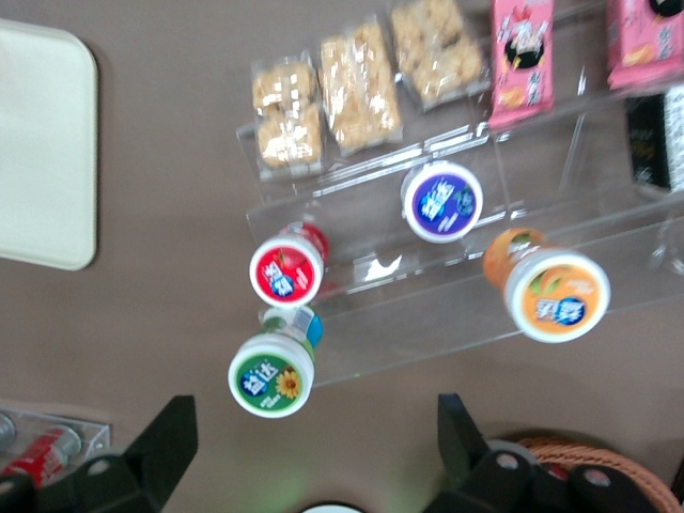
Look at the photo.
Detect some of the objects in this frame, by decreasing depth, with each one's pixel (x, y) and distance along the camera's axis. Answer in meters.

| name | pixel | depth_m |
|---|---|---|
| clear acrylic display rack | [95, 437] | 0.566 |
| red soda can | [50, 452] | 0.527 |
| clear acrylic display rack | [388, 297] | 0.490 |
| brown wicker basket | [562, 452] | 0.464 |
| white plastic tray | [48, 78] | 0.452 |
| packaged rice cracker snack | [361, 108] | 0.393 |
| pink snack packet | [522, 47] | 0.351 |
| pink snack packet | [646, 37] | 0.344 |
| white round-lidded bottle | [288, 269] | 0.318 |
| white round-lidded bottle | [441, 201] | 0.288 |
| white round-lidded bottle | [270, 375] | 0.266 |

